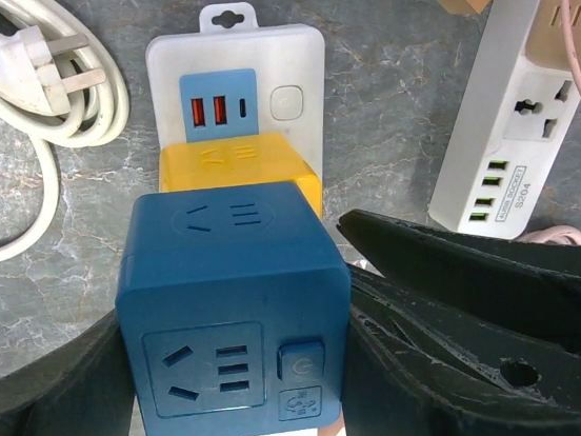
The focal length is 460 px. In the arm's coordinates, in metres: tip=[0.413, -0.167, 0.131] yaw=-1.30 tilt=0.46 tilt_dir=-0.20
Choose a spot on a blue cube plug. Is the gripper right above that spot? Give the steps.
Blue cube plug: pixel (235, 295)
Where the gripper would land: (237, 311)
Offset right in the image ≈ -0.007 m
Offset up in the image ≈ 0.027 m
Image right, in the arm's axes = (cos(yaw), sin(yaw)) = (cos(-1.30), sin(-1.30)) = (0.267, -0.964)
Image up, in the arm's axes = (-sin(yaw), cos(yaw)) = (0.964, 0.267)
Move = offset right × image right + offset up × image up = -0.007 × (0.267, -0.964) + 0.027 × (0.964, 0.267) = (0.024, 0.014) m
Goal = tip + move = (0.413, -0.167) + (0.024, 0.014) = (0.437, -0.153) m
Length of the move = √(0.024² + 0.014²) = 0.028 m
Lined up (within 0.02 m)? 0.028 ≥ 0.02, so no
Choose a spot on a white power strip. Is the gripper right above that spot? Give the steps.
White power strip: pixel (520, 99)
Where the gripper would land: (237, 311)
Offset right in the image ≈ 0.168 m
Offset up in the image ≈ 0.048 m
Image right, in the arm's axes = (cos(yaw), sin(yaw)) = (cos(-1.30), sin(-1.30)) = (0.267, -0.964)
Image up, in the arm's axes = (-sin(yaw), cos(yaw)) = (0.964, 0.267)
Move = offset right × image right + offset up × image up = 0.168 × (0.267, -0.964) + 0.048 × (0.964, 0.267) = (0.091, -0.149) m
Goal = tip + move = (0.413, -0.167) + (0.091, -0.149) = (0.504, -0.316) m
Length of the move = √(0.091² + (-0.149)²) = 0.175 m
Lined up (within 0.02 m)? 0.175 ≥ 0.02, so no
